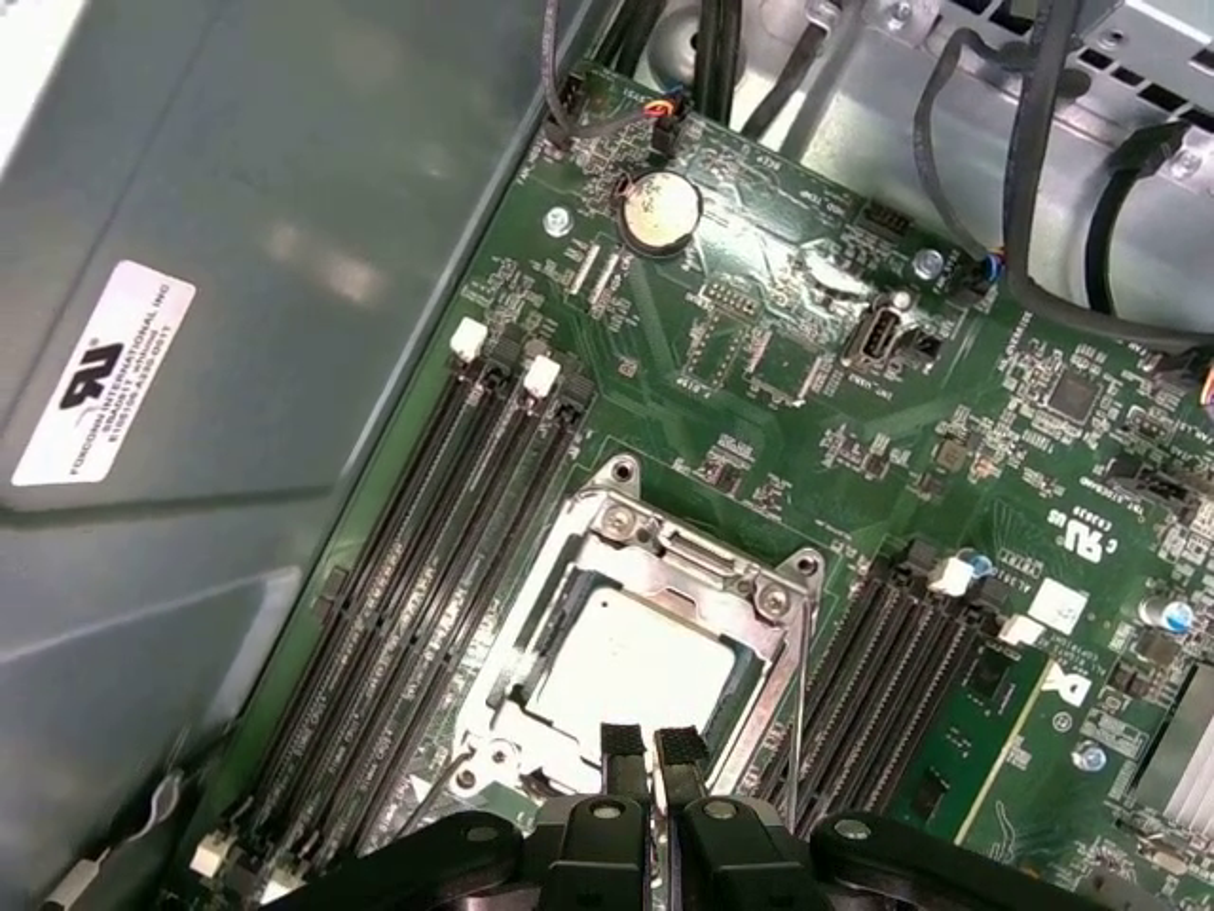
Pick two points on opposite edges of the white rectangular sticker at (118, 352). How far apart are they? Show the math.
True size ≈ 3.0 cm
Endpoints: (56, 482), (158, 272)
Apparent size = √((158 − 56)² + (482 − 272)²) = 233 px
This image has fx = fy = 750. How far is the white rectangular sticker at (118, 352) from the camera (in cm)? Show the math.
Depth = focal length × true size / apparent size = 750 × 3.0 / 233 = 9.7 cm
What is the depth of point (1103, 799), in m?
0.202
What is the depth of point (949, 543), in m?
0.202
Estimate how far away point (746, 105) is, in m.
0.218
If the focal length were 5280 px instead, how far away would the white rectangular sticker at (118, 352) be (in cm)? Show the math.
Depth = focal length × true size / apparent size = 5280 × 3.0 / 233 = 68.0 cm
